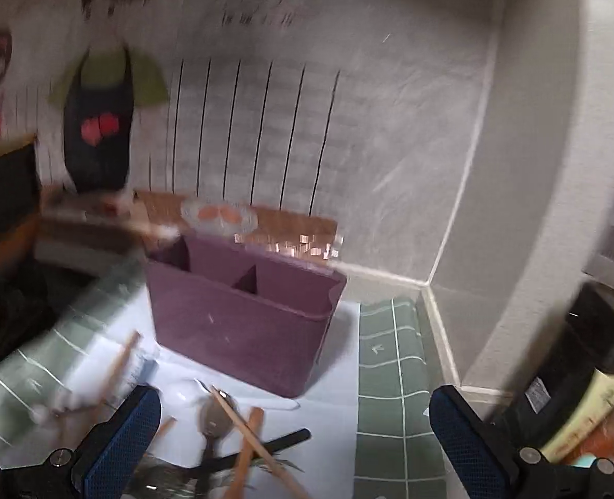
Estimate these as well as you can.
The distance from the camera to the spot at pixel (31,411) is one hundred eighty-nine millimetres.
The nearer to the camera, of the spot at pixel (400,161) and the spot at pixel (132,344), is the spot at pixel (132,344).
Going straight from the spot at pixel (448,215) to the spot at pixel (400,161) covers ninety-six millimetres.
